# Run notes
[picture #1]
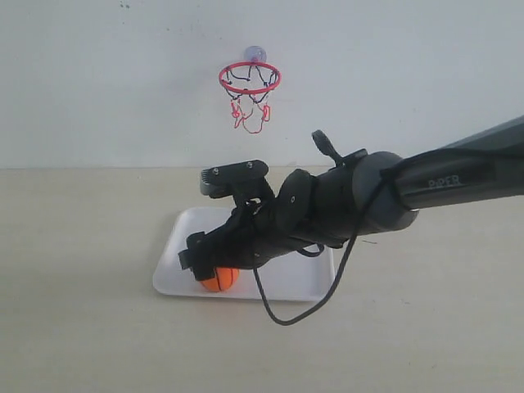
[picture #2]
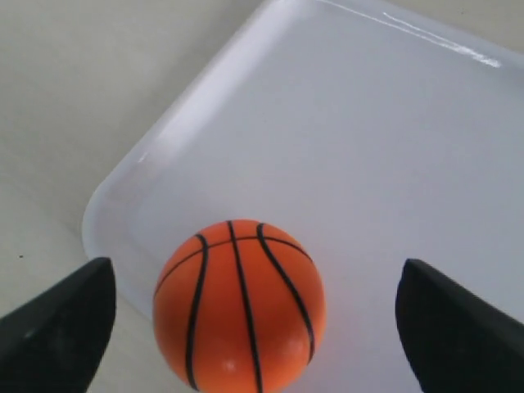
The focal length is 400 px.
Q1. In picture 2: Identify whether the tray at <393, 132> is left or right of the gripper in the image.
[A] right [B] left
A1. A

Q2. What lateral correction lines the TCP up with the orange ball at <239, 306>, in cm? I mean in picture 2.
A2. Left: 0.6 cm

